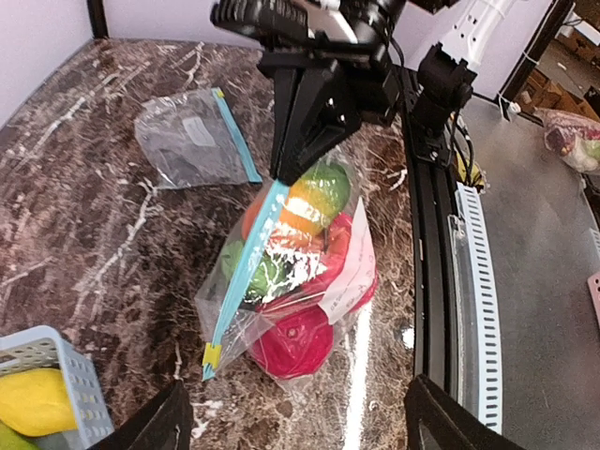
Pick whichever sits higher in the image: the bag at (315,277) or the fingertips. the bag at (315,277)
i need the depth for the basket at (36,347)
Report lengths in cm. 19.2 cm
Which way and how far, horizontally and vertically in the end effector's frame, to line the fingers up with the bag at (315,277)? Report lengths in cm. 1.3 cm right, then 3.3 cm down
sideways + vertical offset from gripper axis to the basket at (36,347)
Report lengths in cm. 21.3 cm left, then 8.2 cm down
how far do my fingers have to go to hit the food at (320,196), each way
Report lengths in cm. 1.7 cm right, then 1.2 cm up, then 16.1 cm forward
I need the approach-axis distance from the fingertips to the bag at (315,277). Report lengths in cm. 12.2 cm
